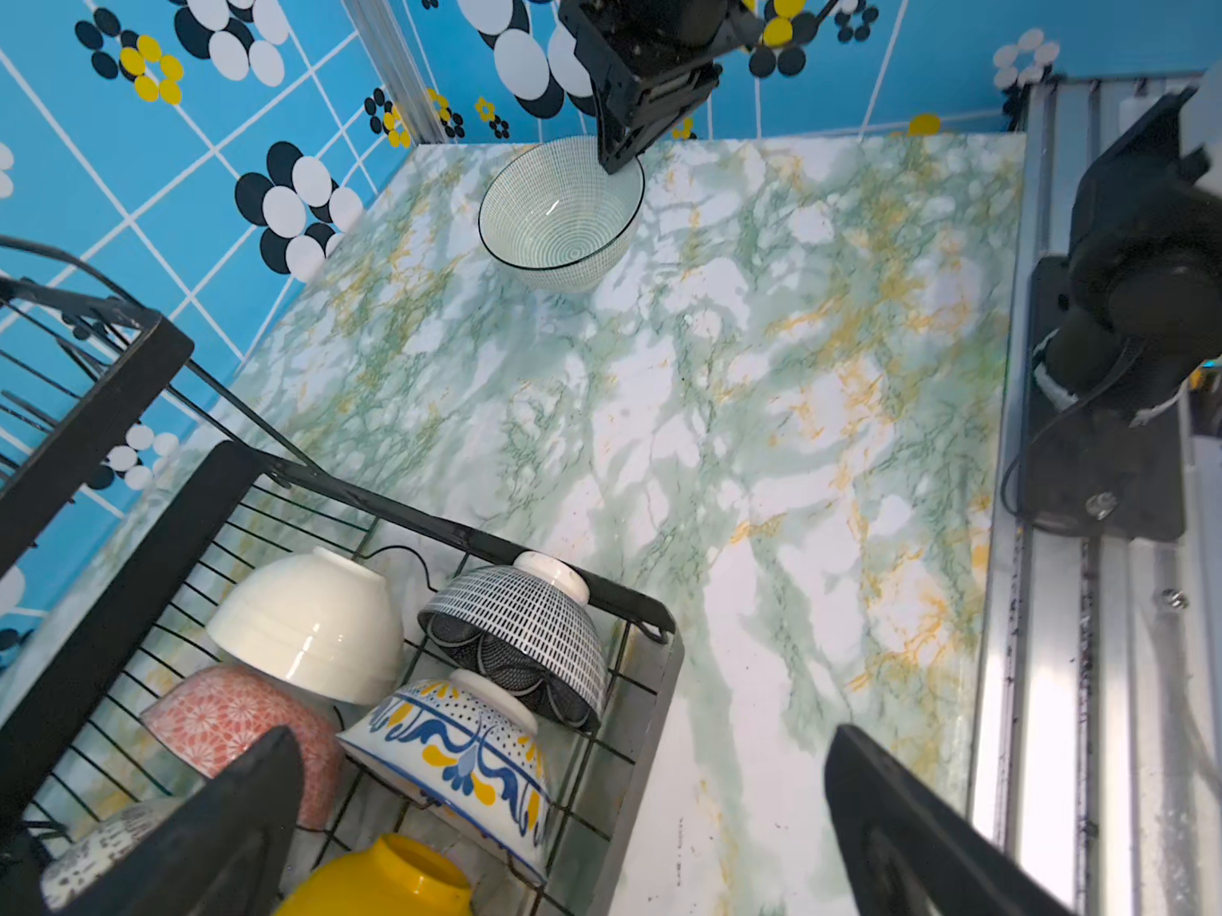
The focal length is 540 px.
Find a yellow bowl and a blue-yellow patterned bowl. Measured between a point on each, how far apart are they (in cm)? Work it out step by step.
Yellow bowl: pixel (385, 902), depth: about 22.9 cm
Blue-yellow patterned bowl: pixel (444, 740), depth: about 23.5 cm
Gap in the image plane: about 6.7 cm
Depth gap = 23.5 - 22.9 = 0.6 cm
Total distance = sqrt(gap in the image plane^2 + depth gap^2) = sqrt(6.7^2 + 0.6^2) = 6.7 cm
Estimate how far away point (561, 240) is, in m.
0.395
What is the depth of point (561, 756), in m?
0.322
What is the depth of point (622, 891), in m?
0.285
